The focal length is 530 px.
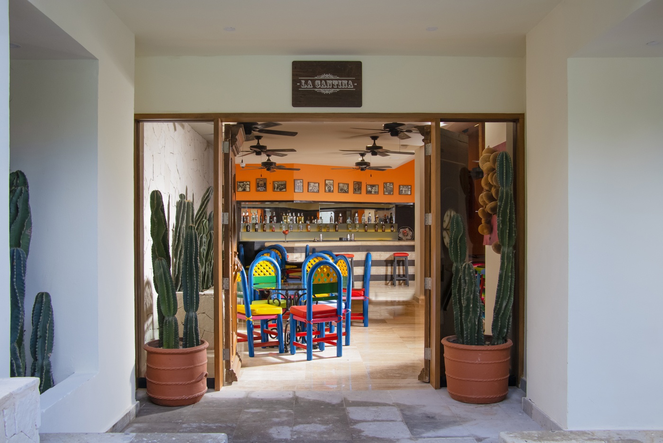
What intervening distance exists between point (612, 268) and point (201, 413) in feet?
9.00

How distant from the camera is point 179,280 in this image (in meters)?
4.76

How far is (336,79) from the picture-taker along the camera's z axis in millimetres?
4105

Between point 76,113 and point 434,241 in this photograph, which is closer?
point 76,113

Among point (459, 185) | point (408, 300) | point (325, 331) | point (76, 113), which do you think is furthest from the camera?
point (408, 300)

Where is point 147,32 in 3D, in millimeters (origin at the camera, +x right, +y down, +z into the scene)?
(-1244, -1279, 3609)

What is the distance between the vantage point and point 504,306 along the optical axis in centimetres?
385

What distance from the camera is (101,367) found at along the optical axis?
3.08 m

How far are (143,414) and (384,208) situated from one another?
10.3 metres

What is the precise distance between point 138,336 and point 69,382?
137 centimetres

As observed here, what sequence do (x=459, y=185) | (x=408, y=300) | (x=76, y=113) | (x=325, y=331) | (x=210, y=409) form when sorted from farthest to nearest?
(x=408, y=300)
(x=325, y=331)
(x=459, y=185)
(x=210, y=409)
(x=76, y=113)

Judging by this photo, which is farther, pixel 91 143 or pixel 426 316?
pixel 426 316

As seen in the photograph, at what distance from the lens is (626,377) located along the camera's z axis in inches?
119

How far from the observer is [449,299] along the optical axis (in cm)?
443

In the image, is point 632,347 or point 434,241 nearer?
point 632,347

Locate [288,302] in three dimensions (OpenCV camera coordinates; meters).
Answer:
(-0.48, 0.90, 5.93)

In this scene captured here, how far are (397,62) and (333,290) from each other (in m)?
2.38

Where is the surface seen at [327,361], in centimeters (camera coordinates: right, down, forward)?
(-4, 136, 521)

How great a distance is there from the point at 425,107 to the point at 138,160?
2266 mm

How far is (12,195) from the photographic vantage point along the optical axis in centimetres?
281

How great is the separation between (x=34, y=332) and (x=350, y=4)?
2.57 metres

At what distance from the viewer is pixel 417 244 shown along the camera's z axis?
30.2ft

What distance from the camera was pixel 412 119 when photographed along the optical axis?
4133mm
